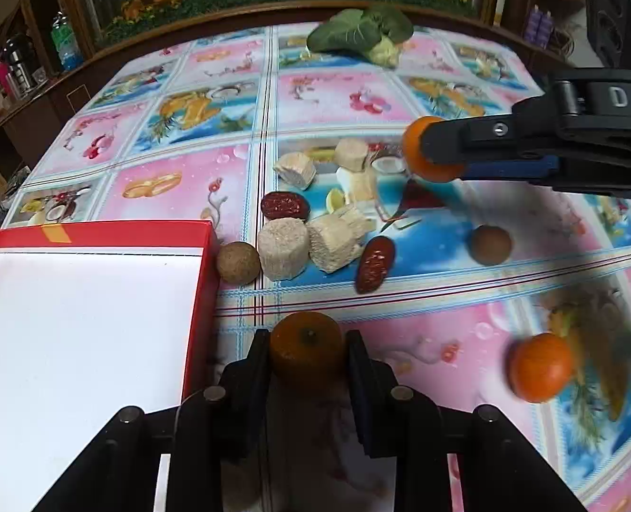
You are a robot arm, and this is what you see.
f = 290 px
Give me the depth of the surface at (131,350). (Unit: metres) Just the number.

0.123

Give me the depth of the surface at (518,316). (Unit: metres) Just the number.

0.134

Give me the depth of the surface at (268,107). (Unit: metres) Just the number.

0.250

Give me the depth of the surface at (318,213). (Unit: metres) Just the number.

0.175

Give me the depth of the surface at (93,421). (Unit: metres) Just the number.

0.098

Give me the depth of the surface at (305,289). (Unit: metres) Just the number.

0.147

